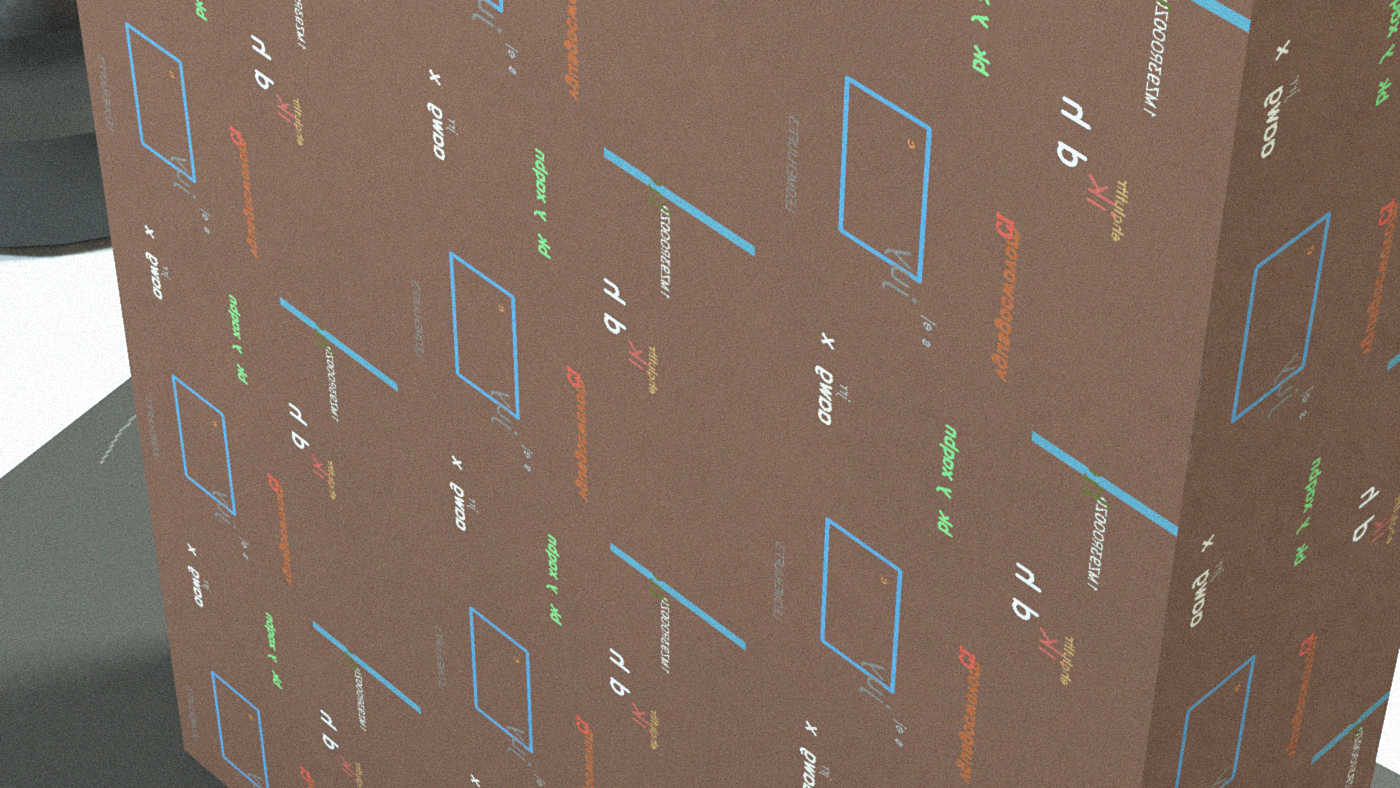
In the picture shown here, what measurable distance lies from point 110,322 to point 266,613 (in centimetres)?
15.3

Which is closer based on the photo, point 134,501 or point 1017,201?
point 1017,201

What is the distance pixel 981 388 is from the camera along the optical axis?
1.281 ft

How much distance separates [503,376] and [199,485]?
0.104 metres

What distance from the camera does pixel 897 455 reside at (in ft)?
1.342

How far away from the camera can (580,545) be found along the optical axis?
1.559 feet

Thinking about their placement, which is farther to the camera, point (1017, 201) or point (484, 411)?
point (484, 411)

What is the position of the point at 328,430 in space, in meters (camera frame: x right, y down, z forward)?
(-0.054, 0.005, 0.513)

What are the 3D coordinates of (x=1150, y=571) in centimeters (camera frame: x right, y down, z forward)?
(4.9, 1.9, 38.5)

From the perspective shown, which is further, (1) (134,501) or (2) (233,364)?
(1) (134,501)

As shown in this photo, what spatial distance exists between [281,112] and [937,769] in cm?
12.6

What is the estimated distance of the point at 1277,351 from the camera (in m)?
0.373

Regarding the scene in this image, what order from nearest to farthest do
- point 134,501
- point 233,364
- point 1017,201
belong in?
point 1017,201
point 233,364
point 134,501

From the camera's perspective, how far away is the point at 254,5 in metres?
0.467

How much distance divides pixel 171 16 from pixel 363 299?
47 millimetres

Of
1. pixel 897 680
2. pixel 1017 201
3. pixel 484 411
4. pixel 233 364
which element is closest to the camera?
pixel 1017 201

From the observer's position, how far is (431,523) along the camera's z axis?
0.504 metres

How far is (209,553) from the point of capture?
0.566 metres

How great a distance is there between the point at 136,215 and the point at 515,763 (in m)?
0.098

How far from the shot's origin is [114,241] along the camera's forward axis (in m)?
0.534

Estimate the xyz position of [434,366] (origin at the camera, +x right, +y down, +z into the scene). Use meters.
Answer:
(-0.036, -0.004, 0.480)

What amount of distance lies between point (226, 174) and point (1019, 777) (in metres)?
0.148

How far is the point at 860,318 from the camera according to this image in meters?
0.401
